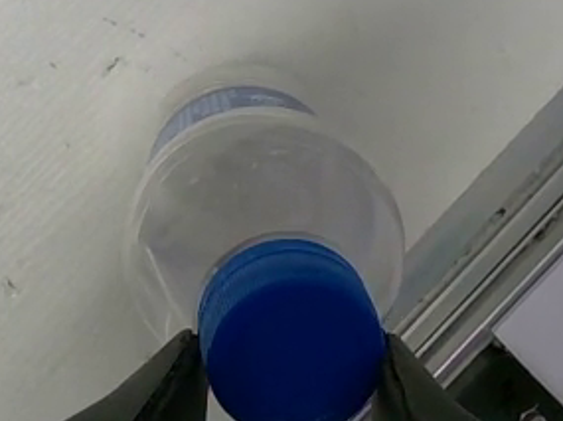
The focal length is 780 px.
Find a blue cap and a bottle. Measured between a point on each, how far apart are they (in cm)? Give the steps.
Blue cap: at (287, 319), depth ≈ 12.9 cm
Bottle: at (265, 240), depth ≈ 14.0 cm
Offset in the image plane ≈ 1.4 cm
Depth offset = 14.0 − 12.9 = 1.1 cm
Total distance = √(offset in the image plane² + depth offset²) = √(1.4² + 1.1²) = 1.8 cm
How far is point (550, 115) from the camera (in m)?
0.33
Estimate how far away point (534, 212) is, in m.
0.34
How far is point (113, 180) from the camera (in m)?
0.27
